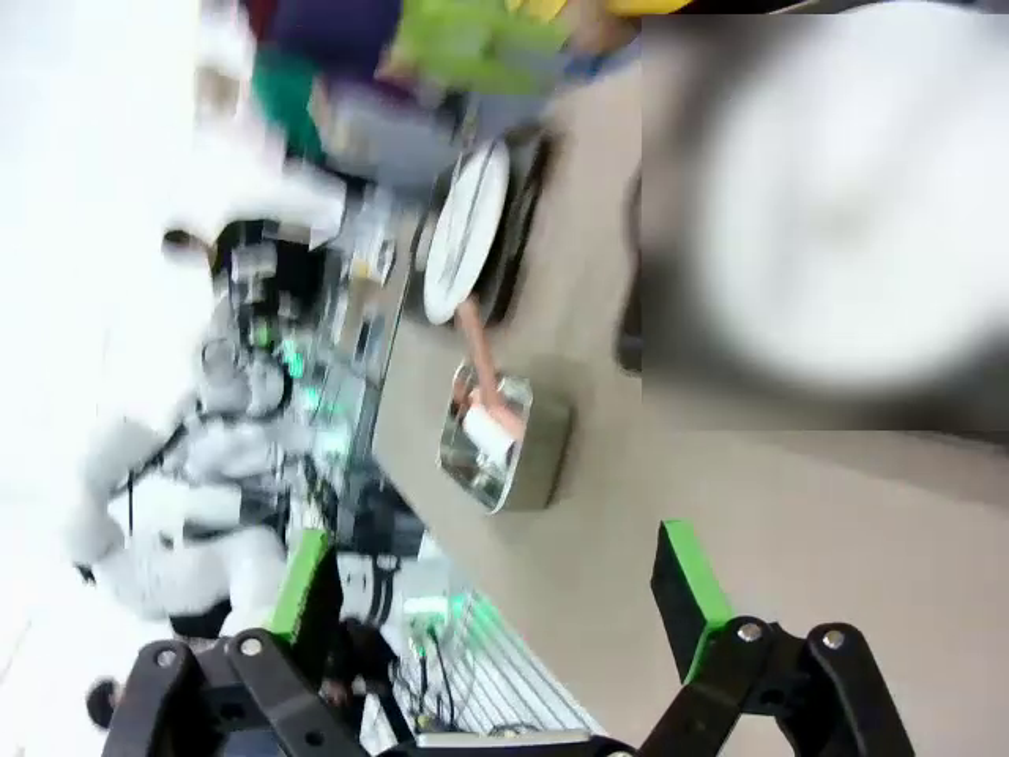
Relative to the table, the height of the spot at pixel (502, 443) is 45mm.
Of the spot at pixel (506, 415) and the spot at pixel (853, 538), the spot at pixel (853, 538) is lower.
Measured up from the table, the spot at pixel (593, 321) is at 0mm.
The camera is 298mm above the table.
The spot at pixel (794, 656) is 195mm above the table.
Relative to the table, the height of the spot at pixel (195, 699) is 299mm.
